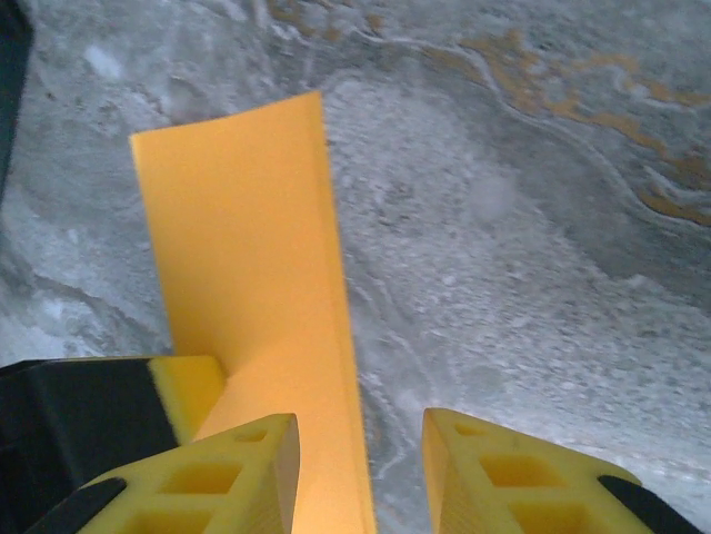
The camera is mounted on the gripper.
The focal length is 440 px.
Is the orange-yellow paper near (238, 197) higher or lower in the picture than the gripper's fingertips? The orange-yellow paper near (238, 197) is higher in the picture.
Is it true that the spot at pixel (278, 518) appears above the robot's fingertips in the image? No.
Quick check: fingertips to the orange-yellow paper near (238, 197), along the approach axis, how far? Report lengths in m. The orange-yellow paper near (238, 197) is 0.096 m ahead.
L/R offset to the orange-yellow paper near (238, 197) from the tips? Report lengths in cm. 4.7 cm left.
